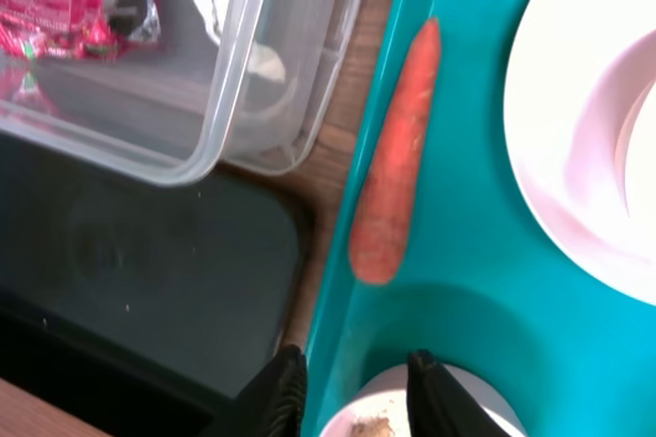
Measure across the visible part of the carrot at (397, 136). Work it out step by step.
Real size ≈ 12.0 cm
Endpoints: (370, 282), (416, 36)
Size in the image = √((416 − 370)² + (282 − 36)²) = 250 px
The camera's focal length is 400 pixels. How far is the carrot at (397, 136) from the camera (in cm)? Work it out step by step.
Depth = focal length × real size ÷ size in the image = 400 × 12.0 ÷ 250 = 19.2 cm
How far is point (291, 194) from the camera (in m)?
0.234
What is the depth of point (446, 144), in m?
0.204
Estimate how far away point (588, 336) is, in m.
0.205
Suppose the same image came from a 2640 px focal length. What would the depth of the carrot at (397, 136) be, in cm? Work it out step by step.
Depth = focal length × real size ÷ size in the image = 2640 × 12.0 ÷ 250 = 126.7 cm
